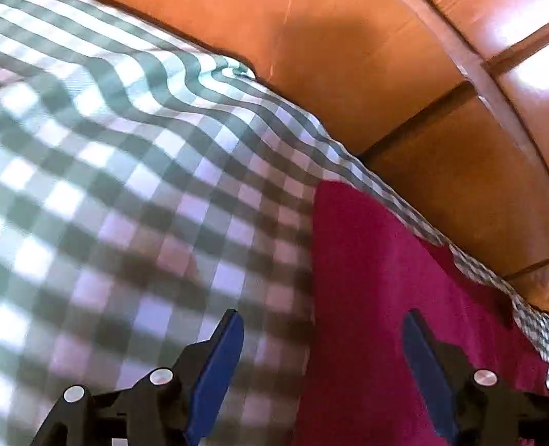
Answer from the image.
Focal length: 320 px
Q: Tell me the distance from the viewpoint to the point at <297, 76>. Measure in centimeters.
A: 27.4 centimeters
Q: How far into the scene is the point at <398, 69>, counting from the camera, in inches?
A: 9.7 inches
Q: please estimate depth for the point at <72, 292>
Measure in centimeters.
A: 9.9 centimeters
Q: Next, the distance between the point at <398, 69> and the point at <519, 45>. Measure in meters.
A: 0.119 meters
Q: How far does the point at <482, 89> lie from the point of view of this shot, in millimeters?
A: 233 millimeters
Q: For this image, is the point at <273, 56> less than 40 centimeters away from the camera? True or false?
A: True
